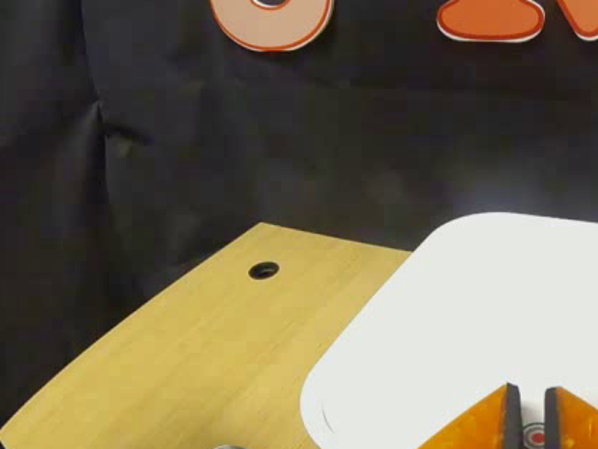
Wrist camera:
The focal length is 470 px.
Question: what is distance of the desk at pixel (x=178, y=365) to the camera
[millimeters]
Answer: The depth is 597 millimeters.

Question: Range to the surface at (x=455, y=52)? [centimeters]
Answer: Maybe 45.9 centimeters.

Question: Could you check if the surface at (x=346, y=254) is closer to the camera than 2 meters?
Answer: yep

